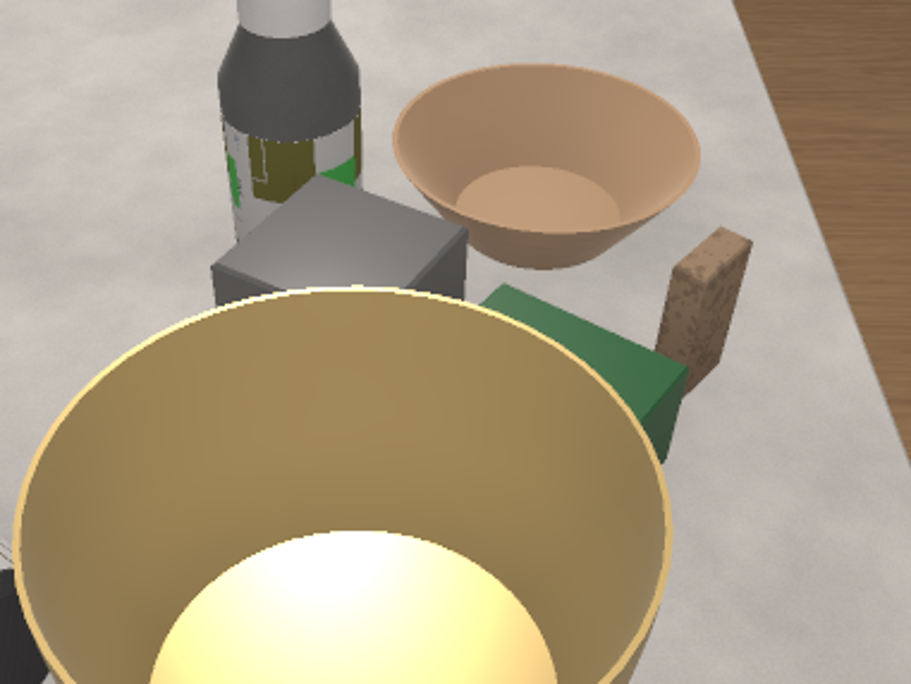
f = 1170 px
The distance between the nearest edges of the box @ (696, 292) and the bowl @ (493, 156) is 3.3 cm.
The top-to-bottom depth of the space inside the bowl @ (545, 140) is 3.3 cm.
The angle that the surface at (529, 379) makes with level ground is 87°.
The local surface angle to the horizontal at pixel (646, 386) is 0°.
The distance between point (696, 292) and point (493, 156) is 15.1 cm.
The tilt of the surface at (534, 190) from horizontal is 0°.
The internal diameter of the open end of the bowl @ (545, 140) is 11.1 cm.
